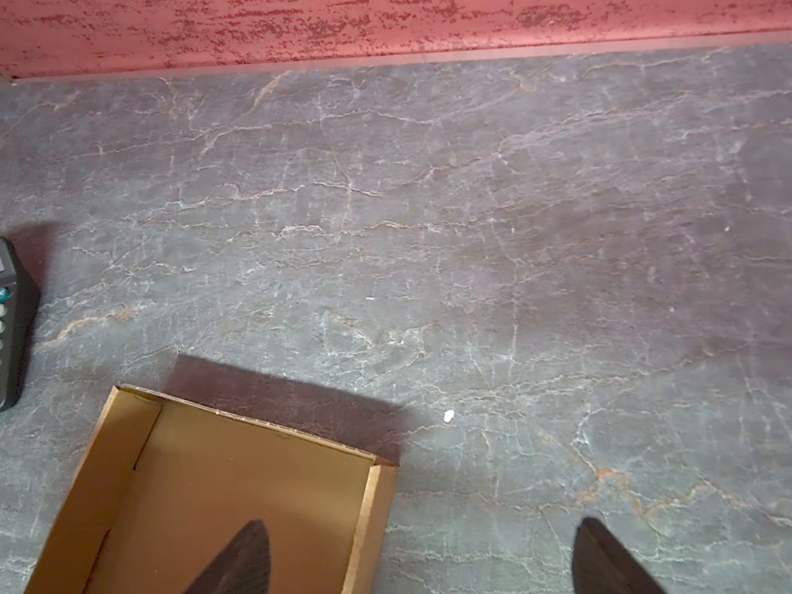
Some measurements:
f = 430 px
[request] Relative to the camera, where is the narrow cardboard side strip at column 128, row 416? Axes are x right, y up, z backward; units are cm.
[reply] (-20.3, -7.8, -30.8)
